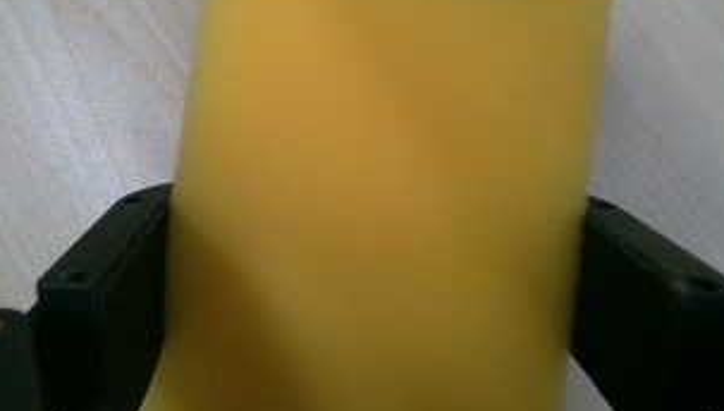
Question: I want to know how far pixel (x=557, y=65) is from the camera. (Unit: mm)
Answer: 85

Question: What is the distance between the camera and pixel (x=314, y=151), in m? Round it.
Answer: 0.08

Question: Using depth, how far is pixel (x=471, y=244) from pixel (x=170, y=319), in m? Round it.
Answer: 0.05

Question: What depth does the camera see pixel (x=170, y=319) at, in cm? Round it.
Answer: 9

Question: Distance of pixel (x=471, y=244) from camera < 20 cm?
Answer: yes

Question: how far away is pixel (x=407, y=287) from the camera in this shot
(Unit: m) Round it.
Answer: 0.08

